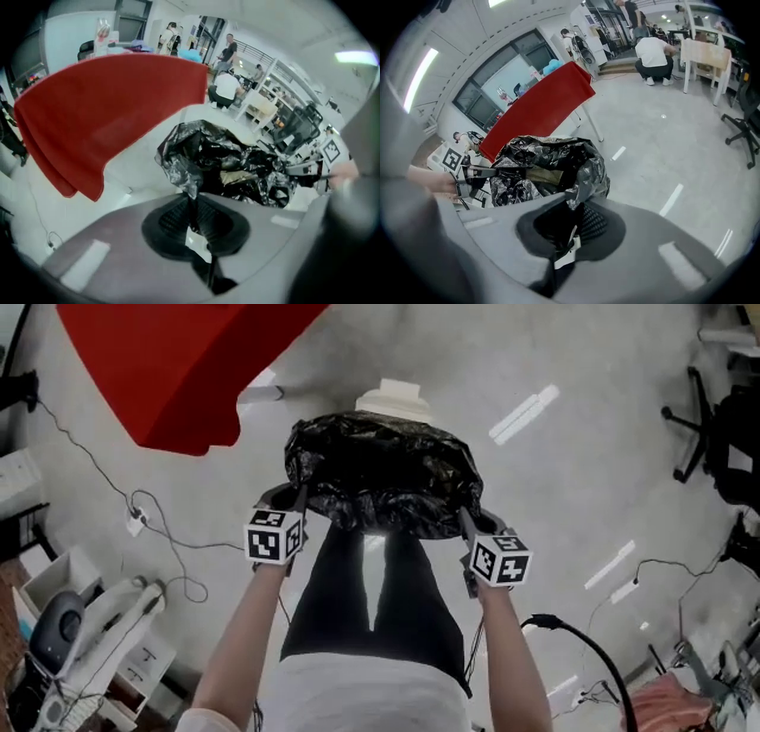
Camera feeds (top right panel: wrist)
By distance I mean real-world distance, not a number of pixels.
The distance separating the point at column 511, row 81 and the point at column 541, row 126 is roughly 3048 millimeters.
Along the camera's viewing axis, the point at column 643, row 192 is 515 millimeters out.
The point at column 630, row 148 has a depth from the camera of 759 millimeters.
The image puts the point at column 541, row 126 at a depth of 562 millimeters.
